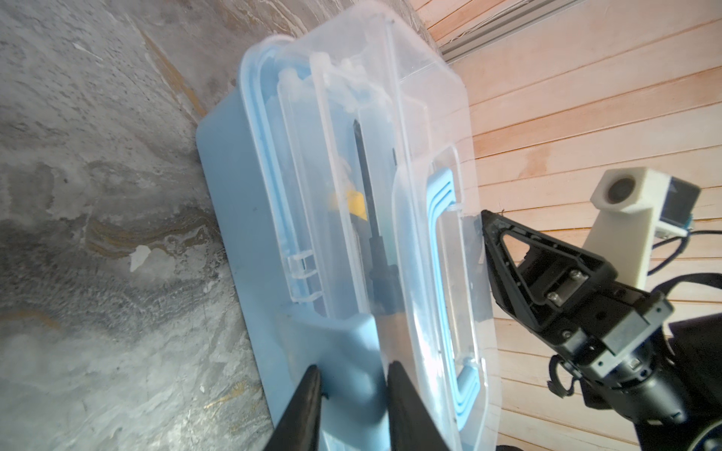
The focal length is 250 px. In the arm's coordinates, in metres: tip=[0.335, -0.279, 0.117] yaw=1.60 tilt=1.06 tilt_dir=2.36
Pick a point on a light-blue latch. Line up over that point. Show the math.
Light-blue latch: pixel (343, 351)
Spot straight below the gripper: (215, 342)
Offset right in the image ≈ -0.012 m (measured parallel to the ground, though from here the point appears right of the landing spot)
Offset up in the image ≈ 0.012 m (measured parallel to the ground, though from here the point appears below the landing spot)
Image right, in the arm's axes = (cos(yaw), sin(yaw)) = (cos(1.60), sin(1.60)) = (-0.029, 1.000)
Image up, in the arm's axes = (-sin(yaw), cos(yaw)) = (-1.000, -0.029)
Move = offset right × image right + offset up × image up = -0.012 × (-0.029, 1.000) + 0.012 × (-1.000, -0.029) = (-0.012, -0.012) m
Target = tip + move = (0.335, -0.279) + (-0.012, -0.012) = (0.323, -0.291) m
Distance to move = √((-0.012)² + (-0.012)²) = 0.017 m
Lined up before the move (within 0.02 m)? 0.017 < 0.02, so yes
